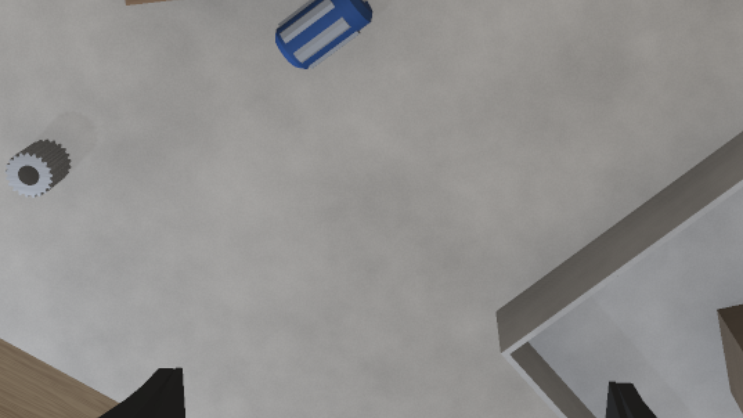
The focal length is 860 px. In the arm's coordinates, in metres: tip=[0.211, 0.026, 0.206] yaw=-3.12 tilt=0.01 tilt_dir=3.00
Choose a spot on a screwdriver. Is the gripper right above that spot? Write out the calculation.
Screwdriver: at (336, 15)
Going straight down, the gripper lands at: (422, 103)
Error right in the image ≈ -0.038 m
Error up in the image ≈ 0.044 m
Image right, in the arm's axes = (cos(yaw), sin(yaw)) = (cos(-3.12), sin(-3.12)) = (-1.000, -0.022)
Image up, in the arm's axes = (-sin(yaw), cos(yaw)) = (0.022, -1.000)
Move = error right · image right + error up · image up = -0.038 · (-1.000, -0.022) + 0.044 · (0.022, -1.000) = (0.039, -0.043) m
New position = tip + move = (0.211, 0.026) + (0.039, -0.043) = (0.250, -0.017) m
Distance to move = √(0.039² + (-0.043)²) = 0.058 m
Lined up (within 0.02 m)? 0.058 ≥ 0.02, so no
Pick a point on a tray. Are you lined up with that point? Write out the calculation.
Tray: at (721, 266)
Going straight down, the gripper lands at: (422, 103)
Error right in the image ≈ 0.150 m
Error up in the image ≈ -0.079 m
Image right, in the arm's axes = (cos(yaw), sin(yaw)) = (cos(-3.12), sin(-3.12)) = (-1.000, -0.022)
Image up, in the arm's axes = (-sin(yaw), cos(yaw)) = (0.022, -1.000)
Move = error right · image right + error up · image up = 0.150 · (-1.000, -0.022) + (-0.079) · (0.022, -1.000) = (-0.152, 0.076) m
New position = tip + move = (0.211, 0.026) + (-0.152, 0.076) = (0.059, 0.102) m
Distance to move = √((-0.152)² + 0.076²) = 0.170 m
Lined up (within 0.02 m)? 0.170 ≥ 0.02, so no
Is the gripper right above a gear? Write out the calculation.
Gear: at (38, 168)
Going straight down, the gripper lands at: (422, 103)
Error right in the image ≈ -0.176 m
Error up in the image ≈ -0.031 m
Image right, in the arm's axes = (cos(yaw), sin(yaw)) = (cos(-3.12), sin(-3.12)) = (-1.000, -0.022)
Image up, in the arm's axes = (-sin(yaw), cos(yaw)) = (0.022, -1.000)
Move = error right · image right + error up · image up = -0.176 · (-1.000, -0.022) + (-0.031) · (0.022, -1.000) = (0.175, 0.035) m
New position = tip + move = (0.211, 0.026) + (0.175, 0.035) = (0.386, 0.061) m
Distance to move = √(0.175² + 0.035²) = 0.178 m
Lined up (within 0.02 m)? 0.178 ≥ 0.02, so no
